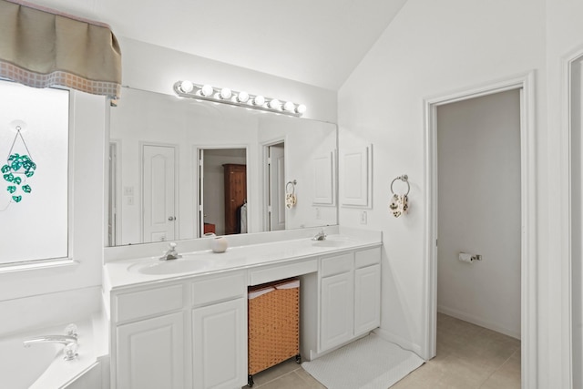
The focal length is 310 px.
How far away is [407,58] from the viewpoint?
8.34 ft

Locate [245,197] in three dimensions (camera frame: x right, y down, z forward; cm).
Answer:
(-38, 2, 258)

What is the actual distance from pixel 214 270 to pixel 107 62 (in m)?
1.38

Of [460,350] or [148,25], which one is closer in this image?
[148,25]

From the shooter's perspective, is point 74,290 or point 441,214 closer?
point 74,290

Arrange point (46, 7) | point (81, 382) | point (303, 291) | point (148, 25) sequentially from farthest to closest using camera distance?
point (303, 291)
point (148, 25)
point (46, 7)
point (81, 382)

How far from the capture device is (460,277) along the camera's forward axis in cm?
315

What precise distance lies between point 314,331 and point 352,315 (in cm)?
37

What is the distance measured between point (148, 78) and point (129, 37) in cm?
26

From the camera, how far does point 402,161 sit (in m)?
2.55

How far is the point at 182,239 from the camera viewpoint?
7.44 ft

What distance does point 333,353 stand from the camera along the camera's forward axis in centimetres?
245

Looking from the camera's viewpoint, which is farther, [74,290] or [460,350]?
[460,350]

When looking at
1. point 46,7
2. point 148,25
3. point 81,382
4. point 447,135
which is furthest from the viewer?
point 447,135

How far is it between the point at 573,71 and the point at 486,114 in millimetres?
1441

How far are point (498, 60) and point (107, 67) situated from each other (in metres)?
2.45

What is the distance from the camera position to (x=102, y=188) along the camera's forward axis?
1988 mm

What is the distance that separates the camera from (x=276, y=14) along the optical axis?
227 cm

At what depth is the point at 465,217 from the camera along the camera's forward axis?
3.12 m

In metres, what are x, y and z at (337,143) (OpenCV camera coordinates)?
(0.46, -0.51, 3.13)

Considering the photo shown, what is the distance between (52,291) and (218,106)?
1625mm

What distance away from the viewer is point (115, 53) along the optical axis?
73.8 inches

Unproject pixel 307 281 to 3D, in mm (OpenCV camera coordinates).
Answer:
(121, 658, 2371)
